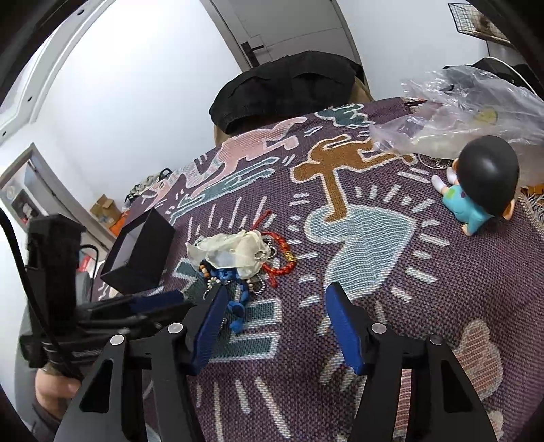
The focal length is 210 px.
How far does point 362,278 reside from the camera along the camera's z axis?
0.521 feet

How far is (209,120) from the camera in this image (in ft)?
4.901

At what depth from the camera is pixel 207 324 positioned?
0.083 m

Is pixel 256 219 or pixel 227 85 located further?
pixel 227 85

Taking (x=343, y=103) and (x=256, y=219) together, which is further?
(x=343, y=103)

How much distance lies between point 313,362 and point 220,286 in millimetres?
87

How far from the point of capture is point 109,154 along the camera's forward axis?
5.112ft

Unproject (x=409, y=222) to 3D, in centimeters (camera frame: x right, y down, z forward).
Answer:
(12.8, -1.1, 17.0)

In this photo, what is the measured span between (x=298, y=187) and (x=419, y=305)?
0.669ft

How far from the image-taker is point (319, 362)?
126 millimetres

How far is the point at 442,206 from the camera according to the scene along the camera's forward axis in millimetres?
162

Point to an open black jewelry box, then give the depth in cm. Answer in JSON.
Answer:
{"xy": [139, 255], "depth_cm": 24.3}

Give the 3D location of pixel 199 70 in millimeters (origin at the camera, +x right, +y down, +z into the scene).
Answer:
(-587, -1261, 1165)

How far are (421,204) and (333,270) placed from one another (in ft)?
0.384

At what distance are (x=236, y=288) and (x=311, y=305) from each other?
0.267ft

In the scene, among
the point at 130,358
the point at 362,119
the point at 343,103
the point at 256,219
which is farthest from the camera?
the point at 343,103

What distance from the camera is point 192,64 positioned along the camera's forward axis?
3.674 ft

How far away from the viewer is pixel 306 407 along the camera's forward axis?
109 mm
